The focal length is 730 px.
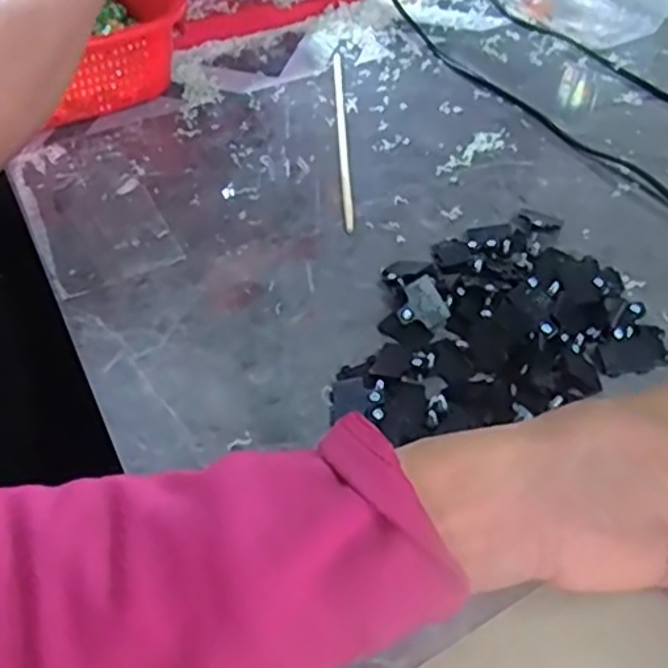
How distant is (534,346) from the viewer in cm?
34.3

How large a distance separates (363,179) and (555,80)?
0.615ft

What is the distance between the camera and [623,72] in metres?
0.532

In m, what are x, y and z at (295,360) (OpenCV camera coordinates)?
(-0.019, 0.013, 0.350)

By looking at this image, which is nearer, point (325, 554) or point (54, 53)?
point (325, 554)

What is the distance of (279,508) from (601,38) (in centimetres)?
49.0

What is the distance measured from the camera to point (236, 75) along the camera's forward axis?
0.518m

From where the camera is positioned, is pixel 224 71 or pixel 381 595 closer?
pixel 381 595

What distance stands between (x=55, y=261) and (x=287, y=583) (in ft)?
0.776

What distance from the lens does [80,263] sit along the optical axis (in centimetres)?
38.5

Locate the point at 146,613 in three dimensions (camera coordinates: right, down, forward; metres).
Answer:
(-0.056, 0.083, 0.223)

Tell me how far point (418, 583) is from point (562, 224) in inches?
9.95

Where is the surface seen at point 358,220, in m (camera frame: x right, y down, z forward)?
(0.014, -0.065, 0.413)

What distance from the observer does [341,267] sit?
391 mm

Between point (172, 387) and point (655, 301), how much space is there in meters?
0.246

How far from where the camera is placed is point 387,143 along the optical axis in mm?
467

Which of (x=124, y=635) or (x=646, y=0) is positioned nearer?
(x=124, y=635)

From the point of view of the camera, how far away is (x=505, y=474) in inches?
9.24

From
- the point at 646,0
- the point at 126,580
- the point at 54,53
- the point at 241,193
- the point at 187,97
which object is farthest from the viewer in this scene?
the point at 646,0

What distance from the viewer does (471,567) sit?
24.0cm

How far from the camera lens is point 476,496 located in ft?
0.776

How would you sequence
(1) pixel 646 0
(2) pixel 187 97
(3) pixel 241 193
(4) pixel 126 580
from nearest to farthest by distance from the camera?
(4) pixel 126 580
(3) pixel 241 193
(2) pixel 187 97
(1) pixel 646 0

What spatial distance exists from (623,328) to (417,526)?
0.183 metres
